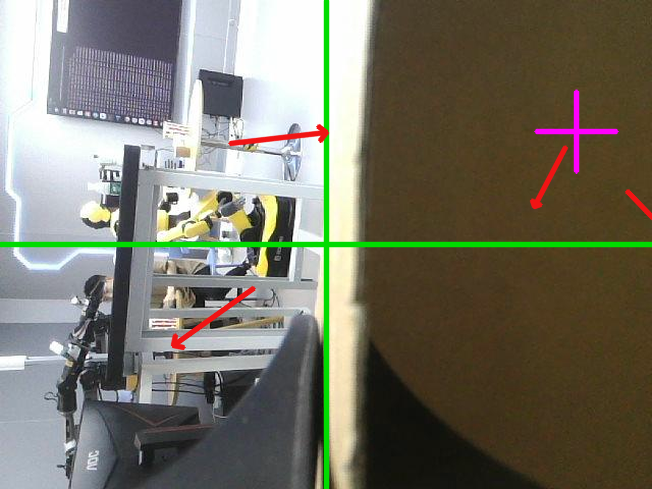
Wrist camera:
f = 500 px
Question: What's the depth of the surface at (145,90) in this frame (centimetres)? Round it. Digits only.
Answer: 411

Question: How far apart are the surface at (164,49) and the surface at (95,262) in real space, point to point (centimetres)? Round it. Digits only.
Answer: 183

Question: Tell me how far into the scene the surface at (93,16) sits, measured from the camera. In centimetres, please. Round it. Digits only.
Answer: 394

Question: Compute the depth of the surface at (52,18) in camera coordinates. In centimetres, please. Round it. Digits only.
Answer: 385

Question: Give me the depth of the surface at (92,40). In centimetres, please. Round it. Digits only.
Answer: 396

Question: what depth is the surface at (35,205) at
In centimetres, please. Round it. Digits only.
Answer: 396

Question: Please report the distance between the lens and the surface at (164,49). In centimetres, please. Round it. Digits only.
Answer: 413

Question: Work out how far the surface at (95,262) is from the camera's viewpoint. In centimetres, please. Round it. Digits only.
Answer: 414

